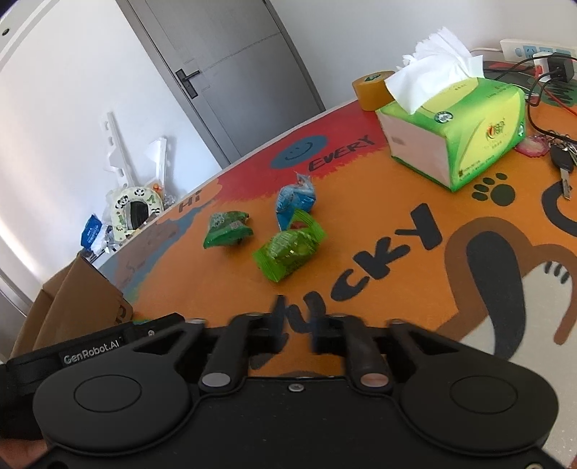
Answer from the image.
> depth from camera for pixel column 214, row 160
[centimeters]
177.2 centimeters.
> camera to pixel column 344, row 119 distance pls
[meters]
0.419 meters.
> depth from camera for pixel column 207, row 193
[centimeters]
44.5 centimeters.
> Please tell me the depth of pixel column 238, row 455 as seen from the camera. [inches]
1.4 inches.
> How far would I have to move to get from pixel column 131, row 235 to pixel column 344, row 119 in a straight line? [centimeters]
159.2 centimeters.
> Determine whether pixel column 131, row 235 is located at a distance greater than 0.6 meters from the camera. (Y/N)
Y.
